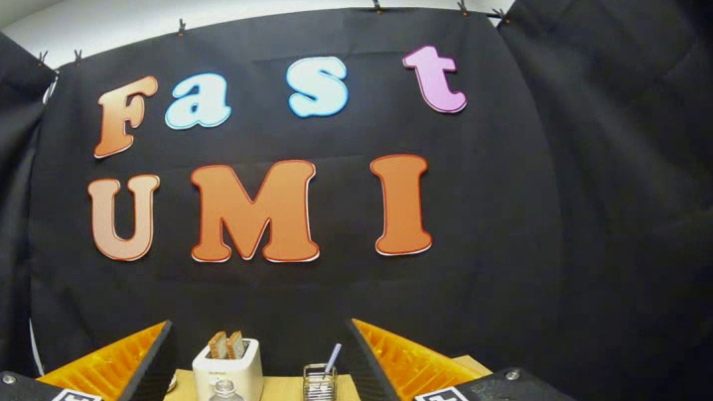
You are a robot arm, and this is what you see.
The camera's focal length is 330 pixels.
In the actual world, the white toaster at (226, 372) is how far from pixel (139, 102) (centimeters)?
99.8 cm
Depth-wise, pixel (76, 11) or the white toaster at (226, 372): which comes first?
Looks like the white toaster at (226, 372).
Depth ordering question: pixel (12, 138) in front of pixel (239, 1) relative to the camera? Yes or no?
Yes.
At what distance from the camera does pixel (139, 102) appear (centimeters)?
88.3 cm, roughly.
